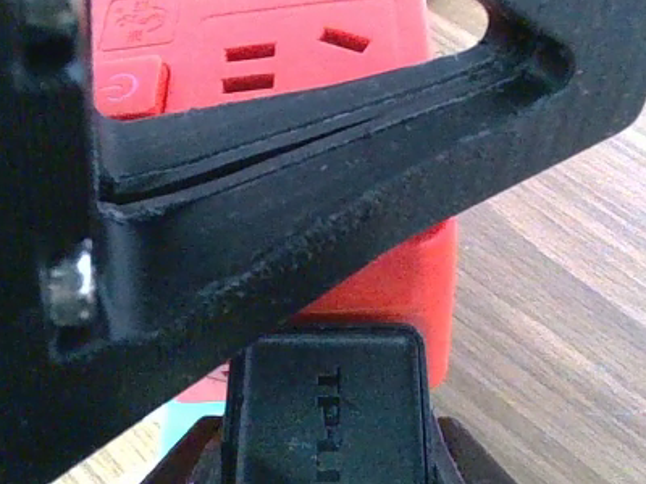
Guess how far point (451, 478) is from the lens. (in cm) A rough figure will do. Close to 8cm.
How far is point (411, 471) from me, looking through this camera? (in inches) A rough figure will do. Point (411, 471) sits about 3in away.
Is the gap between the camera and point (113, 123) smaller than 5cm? No.
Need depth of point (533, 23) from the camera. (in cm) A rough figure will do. Looks like 6cm.
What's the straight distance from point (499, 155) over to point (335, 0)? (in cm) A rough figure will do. About 5cm.
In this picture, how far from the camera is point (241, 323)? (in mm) Its depth is about 56mm.
